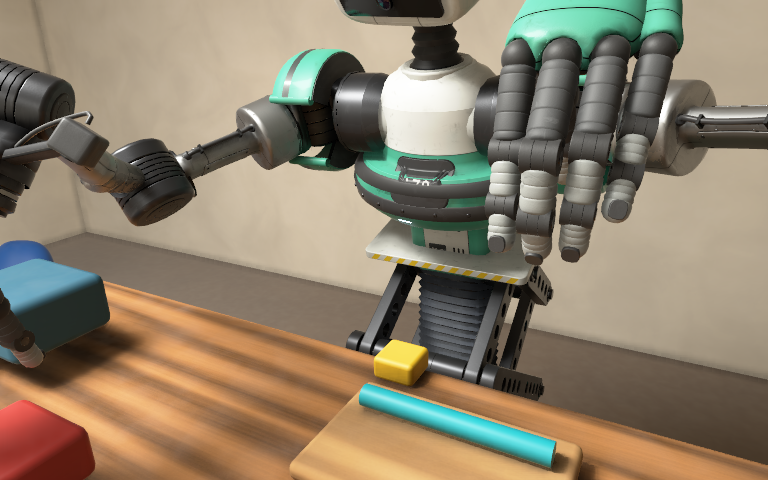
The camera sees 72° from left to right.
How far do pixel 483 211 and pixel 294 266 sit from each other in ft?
7.227

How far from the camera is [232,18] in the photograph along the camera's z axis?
2534 mm

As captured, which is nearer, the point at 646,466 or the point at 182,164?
the point at 646,466

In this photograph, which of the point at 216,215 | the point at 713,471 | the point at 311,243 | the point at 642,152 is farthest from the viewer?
the point at 216,215

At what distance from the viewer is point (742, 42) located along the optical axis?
5.379ft

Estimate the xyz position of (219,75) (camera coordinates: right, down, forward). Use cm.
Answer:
(-83.6, -83.6, 268.1)

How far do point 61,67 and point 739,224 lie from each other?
144.34 inches

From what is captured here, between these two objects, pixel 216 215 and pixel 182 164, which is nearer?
pixel 182 164

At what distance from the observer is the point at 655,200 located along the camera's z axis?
1.895 m

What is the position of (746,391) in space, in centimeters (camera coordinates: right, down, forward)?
(126.2, 52.7, 183.7)

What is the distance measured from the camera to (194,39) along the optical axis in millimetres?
2687

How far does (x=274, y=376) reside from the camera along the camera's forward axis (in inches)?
24.13

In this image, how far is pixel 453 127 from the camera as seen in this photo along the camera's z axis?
0.714m

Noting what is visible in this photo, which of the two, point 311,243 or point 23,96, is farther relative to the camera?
point 311,243

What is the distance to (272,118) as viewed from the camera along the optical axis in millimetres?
790

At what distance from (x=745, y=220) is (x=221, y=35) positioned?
2.372m

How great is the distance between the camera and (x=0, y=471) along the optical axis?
36.4cm

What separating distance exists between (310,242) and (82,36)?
1.864 m

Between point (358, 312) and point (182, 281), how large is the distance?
1044 mm

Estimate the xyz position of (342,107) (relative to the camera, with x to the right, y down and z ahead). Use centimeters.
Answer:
(-6.2, -19.7, 78.4)

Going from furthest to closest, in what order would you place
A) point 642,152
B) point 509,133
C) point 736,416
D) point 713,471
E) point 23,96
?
point 736,416
point 713,471
point 23,96
point 509,133
point 642,152

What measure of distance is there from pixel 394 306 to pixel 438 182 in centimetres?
29.9

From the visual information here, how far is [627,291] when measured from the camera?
6.695 ft
